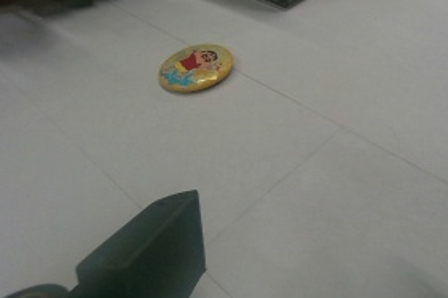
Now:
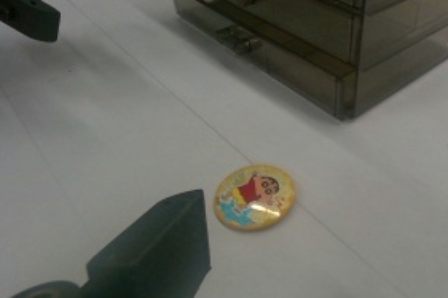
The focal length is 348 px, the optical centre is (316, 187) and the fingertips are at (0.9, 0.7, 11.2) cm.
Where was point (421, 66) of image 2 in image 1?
out of view
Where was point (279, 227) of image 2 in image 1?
[219, 87]
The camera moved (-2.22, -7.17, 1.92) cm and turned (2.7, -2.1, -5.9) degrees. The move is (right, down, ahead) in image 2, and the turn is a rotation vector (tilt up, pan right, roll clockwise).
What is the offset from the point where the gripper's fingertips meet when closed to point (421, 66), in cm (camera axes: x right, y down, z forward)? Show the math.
In image 1: out of view, so can't triangulate
Depth ≈ 25.7 cm
Right of the camera = (x - centre x) × depth / focal length = (421 - 316) × 25.7 / 348 = 7.8 cm
Down from the camera = (y - centre y) × depth / focal length = (66 - 187) × 25.7 / 348 = -8.9 cm
Offset = (right, down, depth) - fingertips = (7.8, -8.9, 25.7) - (0.9, 0.7, 11.2) = (6.9, -9.6, 14.5) cm
Would closing now pinch that exact spot? no
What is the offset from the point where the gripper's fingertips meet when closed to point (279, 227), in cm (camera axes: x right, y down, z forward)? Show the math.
In image 1: (219, 87)
Lens distortion: small
Without the rotation = (219, 87) rotated by (-2.7, 2.1, 5.9) degrees = (243, 97)
Shift in y = 97 - 227 = -130 px
Pixels from centre = 97 - 187 = -90 px
Depth = (focal length × move down - pixels from centre × move ahead) / shift = (348 × (-7.17) - (-90) × 1.92) / (-130) = (-2495.16 - (-172.8)) / (-130) = -2322.36 / (-130) = 17.9 cm
Right of the camera = (x - centre x) × depth / focal length = (279 - 316) × 17.9 / 348 = -1.9 cm
Down from the camera = (y - centre y) × depth / focal length = (227 - 187) × 17.9 / 348 = 2.1 cm
Offset = (right, down, depth) - fingertips = (-1.9, 2.1, 17.9) - (0.9, 0.7, 11.2) = (-2.8, 1.4, 6.7) cm
Would closing now pinch that exact spot? no
